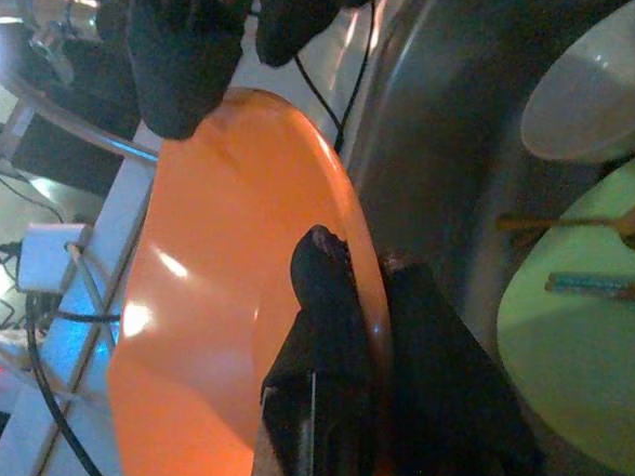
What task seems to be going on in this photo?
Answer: The gripper is handling dishes at a sink.
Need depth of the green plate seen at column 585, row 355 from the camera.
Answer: About 30.1 centimetres from the camera.
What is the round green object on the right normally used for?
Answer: serving food
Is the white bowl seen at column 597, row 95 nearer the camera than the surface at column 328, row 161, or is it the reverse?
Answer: the surface at column 328, row 161
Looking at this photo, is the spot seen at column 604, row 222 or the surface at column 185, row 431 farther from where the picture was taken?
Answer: The spot seen at column 604, row 222.
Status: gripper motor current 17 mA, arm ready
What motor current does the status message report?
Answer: 17 mA
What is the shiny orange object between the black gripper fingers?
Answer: a plate
